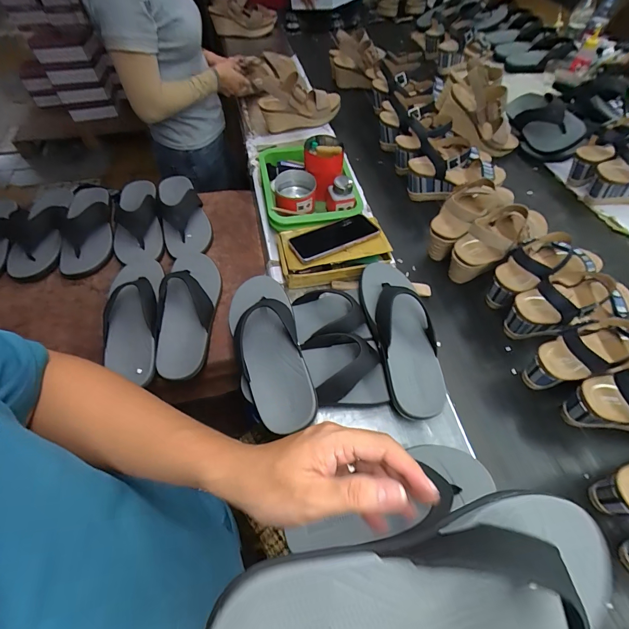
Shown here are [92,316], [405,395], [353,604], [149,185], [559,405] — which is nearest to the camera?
[353,604]

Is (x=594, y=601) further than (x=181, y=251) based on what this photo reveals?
No

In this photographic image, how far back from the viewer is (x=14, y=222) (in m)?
0.780

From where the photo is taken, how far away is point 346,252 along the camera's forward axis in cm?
62.6

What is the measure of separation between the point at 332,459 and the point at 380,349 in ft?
1.085

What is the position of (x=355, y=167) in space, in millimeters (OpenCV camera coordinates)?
(114, -406, 930)

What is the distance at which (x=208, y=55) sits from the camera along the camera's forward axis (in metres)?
1.002

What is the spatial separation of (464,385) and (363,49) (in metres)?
1.157

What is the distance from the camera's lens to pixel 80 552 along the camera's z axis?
19.7cm

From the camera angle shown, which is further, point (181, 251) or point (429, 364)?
point (181, 251)

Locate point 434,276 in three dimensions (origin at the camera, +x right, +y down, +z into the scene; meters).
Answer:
(0.270, -0.086, 0.759)

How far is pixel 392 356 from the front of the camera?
0.508 m

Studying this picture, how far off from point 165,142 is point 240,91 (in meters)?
0.308

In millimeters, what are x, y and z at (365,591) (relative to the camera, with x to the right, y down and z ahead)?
(26, 145, 176)

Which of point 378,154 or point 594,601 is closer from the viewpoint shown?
point 594,601

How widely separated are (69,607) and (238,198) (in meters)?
0.839

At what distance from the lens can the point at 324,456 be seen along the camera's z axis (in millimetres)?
222

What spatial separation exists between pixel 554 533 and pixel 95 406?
1.179ft

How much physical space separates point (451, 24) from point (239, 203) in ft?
3.566

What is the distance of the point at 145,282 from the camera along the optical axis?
655 mm

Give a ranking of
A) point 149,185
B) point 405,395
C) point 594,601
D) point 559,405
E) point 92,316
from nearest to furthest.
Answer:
point 594,601
point 405,395
point 559,405
point 92,316
point 149,185

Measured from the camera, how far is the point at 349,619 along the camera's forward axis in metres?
0.174

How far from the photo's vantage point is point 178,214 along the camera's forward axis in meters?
0.785
